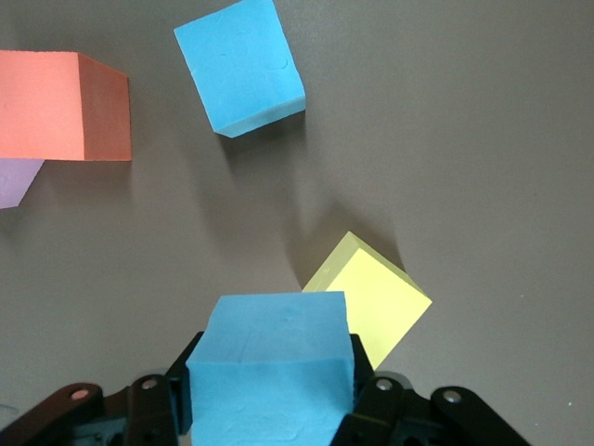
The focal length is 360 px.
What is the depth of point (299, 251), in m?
0.29
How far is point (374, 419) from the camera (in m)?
0.09
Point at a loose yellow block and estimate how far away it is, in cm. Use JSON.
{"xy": [371, 301], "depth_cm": 23.1}
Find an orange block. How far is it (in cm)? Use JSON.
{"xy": [60, 106], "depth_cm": 21.0}
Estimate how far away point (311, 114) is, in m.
0.27
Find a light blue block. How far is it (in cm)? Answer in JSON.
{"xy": [274, 357], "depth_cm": 12.3}
